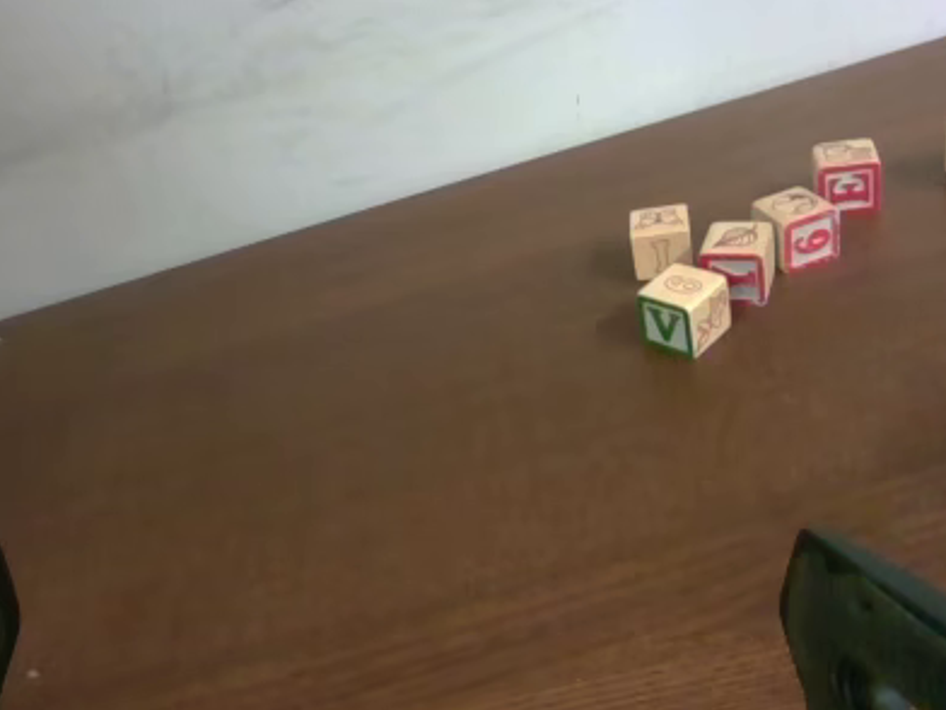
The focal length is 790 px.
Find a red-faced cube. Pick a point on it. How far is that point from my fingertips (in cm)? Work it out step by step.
Where the fingertips would meet: pixel (396, 576), depth ≈ 9.5 cm
Red-faced cube: pixel (845, 160), depth ≈ 41.6 cm
Ahead = object depth − fingertip depth = 41.6 − 9.5 = 32.1 cm
Right of the fingertips ≈ 23.7 cm
Down from the fingertips ≈ -10.8 cm
Distance = √(ahead² + right² + down²) = √(32.1² + 23.7² + (-10.8)²) = 41.3 cm
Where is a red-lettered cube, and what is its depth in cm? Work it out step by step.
Position in the image: (737, 252)
Edge pixels: (732, 300), (741, 223)
Apparent size = √((741 − 732)² + (300 − 223)²) = 78 px
True size ≈ 3.8 cm
Depth = focal length × true size ÷ apparent size = 790 × 3.8 ÷ 78 = 38.5 cm
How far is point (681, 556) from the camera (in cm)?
28.0
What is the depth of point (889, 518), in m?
0.269
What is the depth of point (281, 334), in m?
0.502
